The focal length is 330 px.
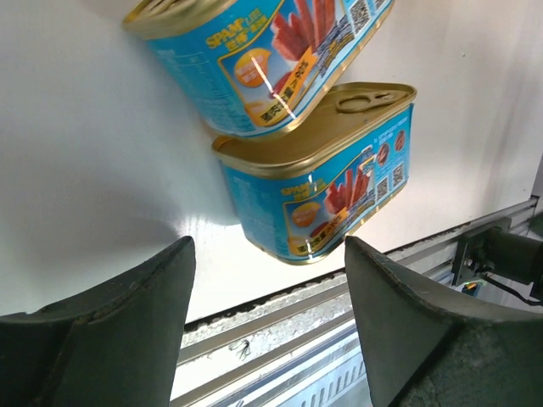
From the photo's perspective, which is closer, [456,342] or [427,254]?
[456,342]

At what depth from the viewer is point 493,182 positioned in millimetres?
453

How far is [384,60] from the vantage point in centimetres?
22.0

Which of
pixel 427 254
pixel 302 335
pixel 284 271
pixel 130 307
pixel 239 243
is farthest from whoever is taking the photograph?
pixel 427 254

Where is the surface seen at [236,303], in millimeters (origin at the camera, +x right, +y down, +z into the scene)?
(-21, 57, 187)

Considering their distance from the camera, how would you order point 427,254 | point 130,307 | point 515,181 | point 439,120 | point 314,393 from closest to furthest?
point 130,307
point 314,393
point 439,120
point 427,254
point 515,181

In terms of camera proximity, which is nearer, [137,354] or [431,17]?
[137,354]

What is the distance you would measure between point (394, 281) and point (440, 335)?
0.091 ft

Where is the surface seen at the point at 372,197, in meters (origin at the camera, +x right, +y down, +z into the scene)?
(0.047, -0.003, 0.156)

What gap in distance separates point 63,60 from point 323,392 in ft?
0.94

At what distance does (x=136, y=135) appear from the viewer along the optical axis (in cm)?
12.8

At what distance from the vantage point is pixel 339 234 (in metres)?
0.15

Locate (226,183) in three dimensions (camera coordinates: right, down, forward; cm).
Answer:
(-2.3, -1.0, 16.1)

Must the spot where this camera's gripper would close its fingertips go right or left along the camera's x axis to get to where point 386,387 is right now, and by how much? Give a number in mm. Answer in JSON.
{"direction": "right", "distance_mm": 36}

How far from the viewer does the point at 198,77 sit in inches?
4.13

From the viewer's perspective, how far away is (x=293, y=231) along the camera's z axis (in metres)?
0.13

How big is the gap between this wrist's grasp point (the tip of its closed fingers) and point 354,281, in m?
0.04

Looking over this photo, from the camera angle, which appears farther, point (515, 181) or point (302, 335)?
point (515, 181)

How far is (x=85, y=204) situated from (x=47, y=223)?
1.3 cm

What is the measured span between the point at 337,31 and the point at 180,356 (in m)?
0.17

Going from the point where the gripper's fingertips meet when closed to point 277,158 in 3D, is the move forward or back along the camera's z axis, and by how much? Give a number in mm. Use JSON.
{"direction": "back", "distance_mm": 28}

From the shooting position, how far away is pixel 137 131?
0.419ft

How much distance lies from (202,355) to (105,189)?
4.16 inches

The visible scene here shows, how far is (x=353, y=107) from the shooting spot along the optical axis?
0.512ft

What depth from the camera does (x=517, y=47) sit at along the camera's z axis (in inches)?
15.05

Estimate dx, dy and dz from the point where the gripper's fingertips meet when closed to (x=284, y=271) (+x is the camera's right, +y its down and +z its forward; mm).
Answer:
(9, 24, 58)

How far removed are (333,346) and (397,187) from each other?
0.511ft
